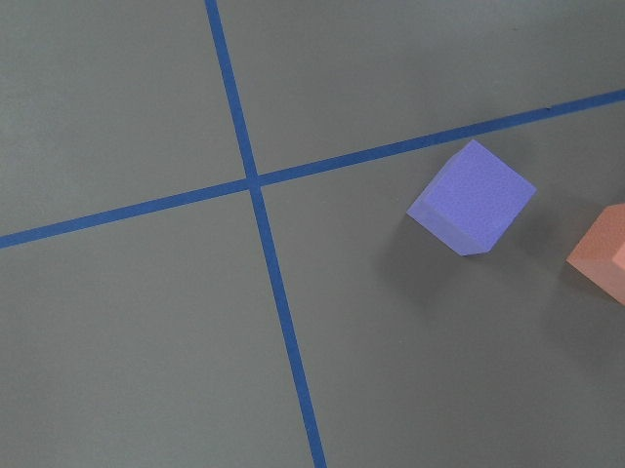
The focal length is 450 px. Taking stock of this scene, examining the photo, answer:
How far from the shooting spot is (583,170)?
15.58 inches

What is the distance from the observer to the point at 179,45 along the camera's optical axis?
39.8 centimetres

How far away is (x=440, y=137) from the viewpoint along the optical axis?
0.396 meters

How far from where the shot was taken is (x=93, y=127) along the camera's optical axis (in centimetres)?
39.2

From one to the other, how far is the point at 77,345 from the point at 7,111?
0.697 feet

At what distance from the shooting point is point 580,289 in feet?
1.278

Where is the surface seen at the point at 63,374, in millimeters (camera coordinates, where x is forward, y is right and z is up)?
(379, -208, -117)

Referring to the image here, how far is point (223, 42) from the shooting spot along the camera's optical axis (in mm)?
398

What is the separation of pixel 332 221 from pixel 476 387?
186 mm

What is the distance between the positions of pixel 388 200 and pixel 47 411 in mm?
338

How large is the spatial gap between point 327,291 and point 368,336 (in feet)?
0.171

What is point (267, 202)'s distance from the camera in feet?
1.280

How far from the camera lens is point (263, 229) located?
0.389 meters

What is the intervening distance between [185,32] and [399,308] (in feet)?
1.001

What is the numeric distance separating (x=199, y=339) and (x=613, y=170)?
15.27 inches

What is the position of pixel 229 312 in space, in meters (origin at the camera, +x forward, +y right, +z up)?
(0.384, -0.070, -0.065)

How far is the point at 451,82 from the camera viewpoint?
39.9cm

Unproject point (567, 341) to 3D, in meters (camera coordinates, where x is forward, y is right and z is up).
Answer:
(0.386, 0.218, -0.091)
